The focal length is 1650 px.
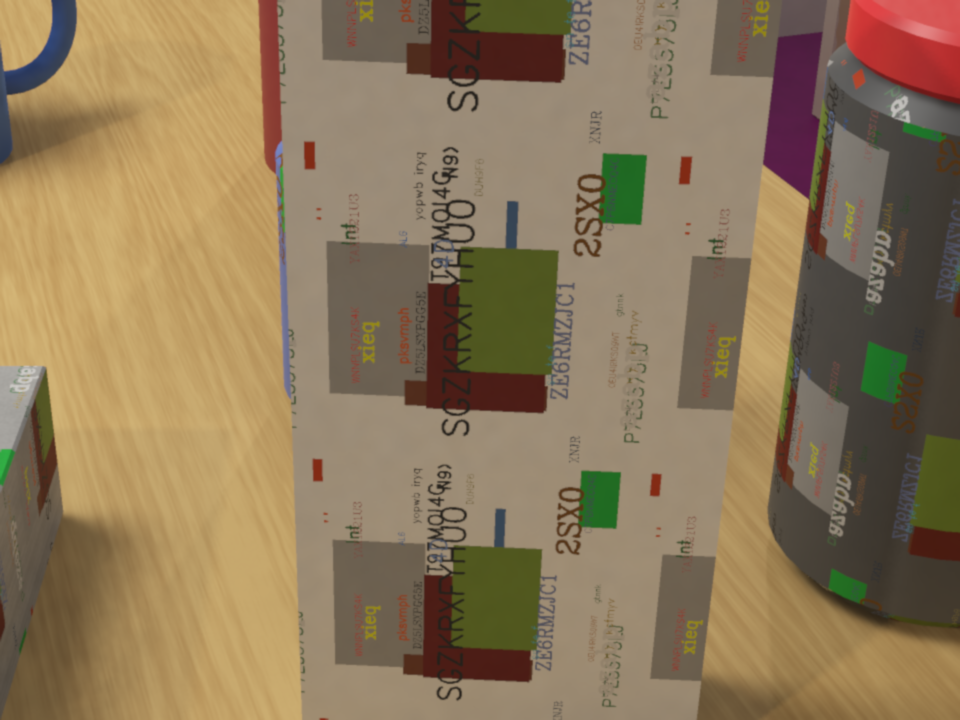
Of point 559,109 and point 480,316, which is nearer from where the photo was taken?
point 559,109

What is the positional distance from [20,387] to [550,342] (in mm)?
163

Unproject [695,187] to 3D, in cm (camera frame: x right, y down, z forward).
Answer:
(3.9, -3.1, 30.1)

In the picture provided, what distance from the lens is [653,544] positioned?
1.115ft

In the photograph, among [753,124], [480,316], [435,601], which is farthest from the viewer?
[435,601]

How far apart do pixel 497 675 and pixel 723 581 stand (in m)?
0.10

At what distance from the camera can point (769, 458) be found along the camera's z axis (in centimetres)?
48.4

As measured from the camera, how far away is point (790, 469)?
423 millimetres

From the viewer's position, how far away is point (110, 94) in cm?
73.1

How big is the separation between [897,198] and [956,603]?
0.11 metres

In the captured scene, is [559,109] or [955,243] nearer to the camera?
[559,109]

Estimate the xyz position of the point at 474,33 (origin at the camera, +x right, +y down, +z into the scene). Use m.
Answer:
(-0.001, -0.057, 0.288)

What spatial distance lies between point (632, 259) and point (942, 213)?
0.296 ft

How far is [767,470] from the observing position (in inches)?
18.83

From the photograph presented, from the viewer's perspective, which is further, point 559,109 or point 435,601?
point 435,601

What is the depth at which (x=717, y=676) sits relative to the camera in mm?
398

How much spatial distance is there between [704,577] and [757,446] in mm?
152

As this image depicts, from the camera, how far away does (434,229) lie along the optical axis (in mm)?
307

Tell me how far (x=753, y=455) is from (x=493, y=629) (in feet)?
0.51

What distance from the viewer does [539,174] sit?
0.987 ft

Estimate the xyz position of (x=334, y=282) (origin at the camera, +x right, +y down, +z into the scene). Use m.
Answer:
(-0.028, -0.015, 0.313)

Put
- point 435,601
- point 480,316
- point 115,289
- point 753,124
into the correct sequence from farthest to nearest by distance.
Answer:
1. point 115,289
2. point 435,601
3. point 480,316
4. point 753,124

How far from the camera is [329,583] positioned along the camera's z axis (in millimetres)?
348
